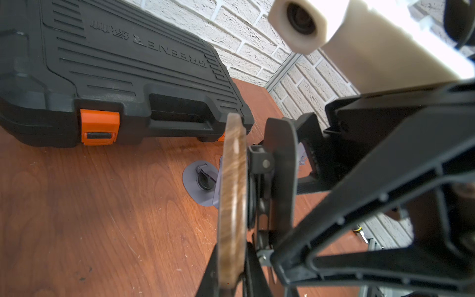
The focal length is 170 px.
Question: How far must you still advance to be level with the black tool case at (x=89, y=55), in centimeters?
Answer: Approx. 17.4 centimeters.

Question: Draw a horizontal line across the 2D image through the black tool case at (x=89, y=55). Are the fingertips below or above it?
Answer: Below.

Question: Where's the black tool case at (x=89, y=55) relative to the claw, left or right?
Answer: Left.

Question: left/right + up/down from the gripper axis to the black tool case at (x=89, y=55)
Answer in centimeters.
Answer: Left 17.9 centimeters / up 9.7 centimeters.

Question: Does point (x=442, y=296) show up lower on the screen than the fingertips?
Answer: Yes.

